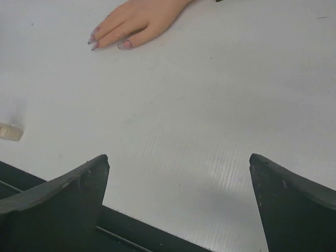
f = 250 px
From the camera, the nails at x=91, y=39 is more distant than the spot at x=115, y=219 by 8.0 centimeters.
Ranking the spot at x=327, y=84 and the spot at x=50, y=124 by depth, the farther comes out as the spot at x=50, y=124.
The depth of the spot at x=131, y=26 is 39.6 centimeters.
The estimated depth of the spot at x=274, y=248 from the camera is 10.8 centimeters.
